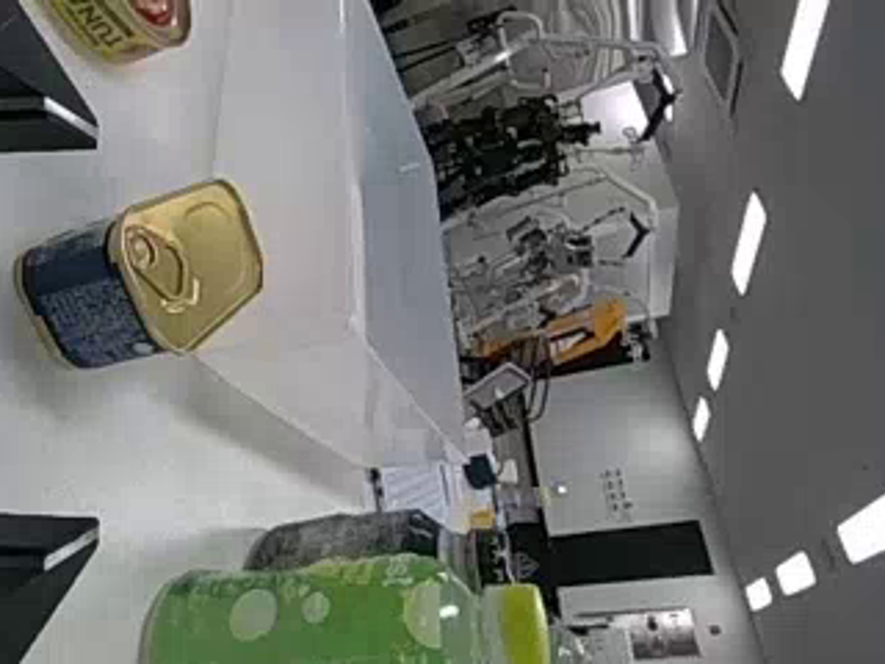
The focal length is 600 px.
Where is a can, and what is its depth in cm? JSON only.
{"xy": [131, 286], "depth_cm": 20.0}
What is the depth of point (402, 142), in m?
0.61
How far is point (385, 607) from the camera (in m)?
0.21
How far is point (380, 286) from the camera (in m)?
0.60
